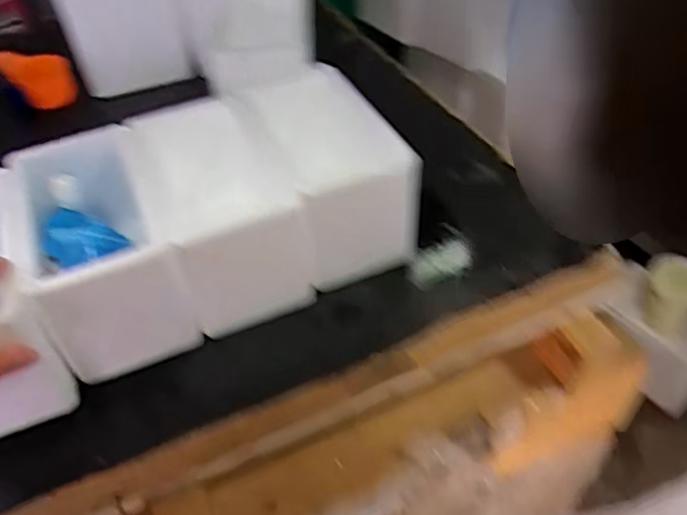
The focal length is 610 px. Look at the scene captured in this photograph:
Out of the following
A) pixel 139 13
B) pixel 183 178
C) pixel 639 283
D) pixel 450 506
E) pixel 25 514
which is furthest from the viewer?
pixel 639 283

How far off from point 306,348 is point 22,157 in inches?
13.93

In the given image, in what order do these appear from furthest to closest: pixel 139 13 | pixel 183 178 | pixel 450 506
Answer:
pixel 139 13, pixel 450 506, pixel 183 178

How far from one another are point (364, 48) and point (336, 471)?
72.0 centimetres

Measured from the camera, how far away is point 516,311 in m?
0.650

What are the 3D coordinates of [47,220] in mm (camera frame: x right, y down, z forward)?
(-301, -38, 626)

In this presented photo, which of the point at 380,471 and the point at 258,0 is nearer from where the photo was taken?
the point at 380,471

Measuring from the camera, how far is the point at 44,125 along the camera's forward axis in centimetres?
92.1

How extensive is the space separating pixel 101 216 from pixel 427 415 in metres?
0.414

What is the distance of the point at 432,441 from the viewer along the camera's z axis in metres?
0.654

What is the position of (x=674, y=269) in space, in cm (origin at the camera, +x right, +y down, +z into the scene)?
(71.5, 2.7, 132.8)

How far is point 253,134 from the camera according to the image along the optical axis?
0.650 meters

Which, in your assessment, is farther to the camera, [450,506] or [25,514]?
[450,506]

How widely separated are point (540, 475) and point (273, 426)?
1.570ft

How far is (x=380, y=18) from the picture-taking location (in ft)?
6.167

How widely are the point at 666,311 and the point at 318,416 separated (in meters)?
1.065

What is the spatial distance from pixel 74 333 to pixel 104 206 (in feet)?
0.448

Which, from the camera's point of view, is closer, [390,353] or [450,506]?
[390,353]

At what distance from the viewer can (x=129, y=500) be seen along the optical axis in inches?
21.37

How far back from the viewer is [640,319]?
4.503ft

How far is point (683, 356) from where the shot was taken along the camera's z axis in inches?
54.56

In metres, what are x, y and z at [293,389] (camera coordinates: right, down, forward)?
(-0.047, 0.123, 0.574)

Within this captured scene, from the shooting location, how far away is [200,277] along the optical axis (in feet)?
1.926
